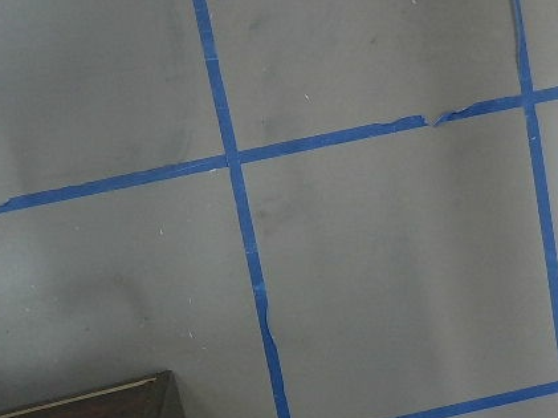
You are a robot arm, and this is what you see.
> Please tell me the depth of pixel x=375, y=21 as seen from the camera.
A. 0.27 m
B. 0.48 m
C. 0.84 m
B
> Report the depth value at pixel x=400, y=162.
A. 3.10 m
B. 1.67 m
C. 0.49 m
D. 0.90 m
C
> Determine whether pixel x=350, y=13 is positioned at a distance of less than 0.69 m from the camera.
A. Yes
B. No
A
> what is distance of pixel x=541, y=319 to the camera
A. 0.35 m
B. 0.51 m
B
